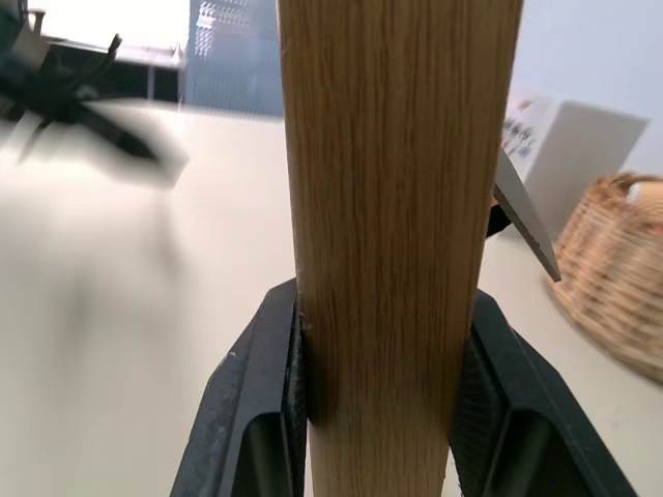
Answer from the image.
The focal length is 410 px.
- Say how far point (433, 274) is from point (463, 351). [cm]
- 1.7 cm.
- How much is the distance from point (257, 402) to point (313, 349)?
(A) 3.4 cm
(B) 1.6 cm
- B
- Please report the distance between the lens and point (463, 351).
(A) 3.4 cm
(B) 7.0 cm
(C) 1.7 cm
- B
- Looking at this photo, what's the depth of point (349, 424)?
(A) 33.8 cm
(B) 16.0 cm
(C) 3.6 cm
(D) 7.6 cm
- D
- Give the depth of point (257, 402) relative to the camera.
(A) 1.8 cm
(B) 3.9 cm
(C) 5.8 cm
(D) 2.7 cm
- C
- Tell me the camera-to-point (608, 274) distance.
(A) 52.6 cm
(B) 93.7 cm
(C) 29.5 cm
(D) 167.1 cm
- C
